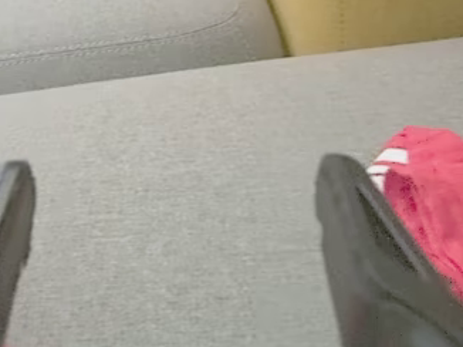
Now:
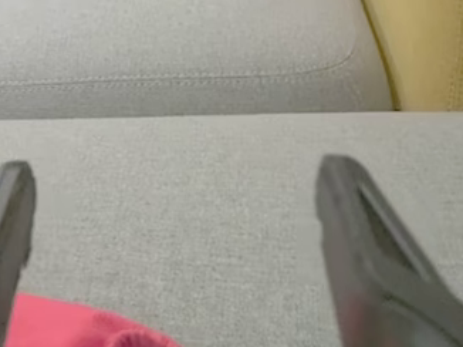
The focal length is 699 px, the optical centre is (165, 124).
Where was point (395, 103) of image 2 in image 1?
[285, 50]
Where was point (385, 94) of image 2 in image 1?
[276, 44]
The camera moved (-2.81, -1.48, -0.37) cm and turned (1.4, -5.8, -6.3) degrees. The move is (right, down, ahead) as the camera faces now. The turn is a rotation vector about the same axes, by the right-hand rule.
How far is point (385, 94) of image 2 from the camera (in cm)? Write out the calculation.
In image 1: (276, 44)
Lens distortion: small
Corrected for the turn = (276, 44) rotated by (-1.4, 5.8, 6.3) degrees = (357, 76)
Disparity in x = 357 - 385 = -28 px
Pixels from centre = 357 - 165 = 192 px
Depth = (focal length * move right - pixels from centre * move ahead) / disparity = (699 * (-2.81) - 192 * (-0.37)) / (-28) = (-1964.19 - (-71.04)) / (-28) = -1893.15 / (-28) = 67.6 cm
